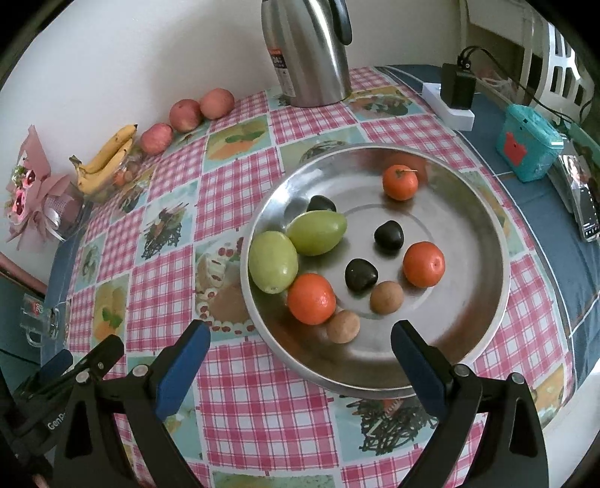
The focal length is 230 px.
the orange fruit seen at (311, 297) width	37 mm
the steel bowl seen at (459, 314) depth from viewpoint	151 mm
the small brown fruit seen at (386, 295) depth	160 mm
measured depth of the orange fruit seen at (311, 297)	159 mm
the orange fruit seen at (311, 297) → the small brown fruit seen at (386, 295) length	56 mm
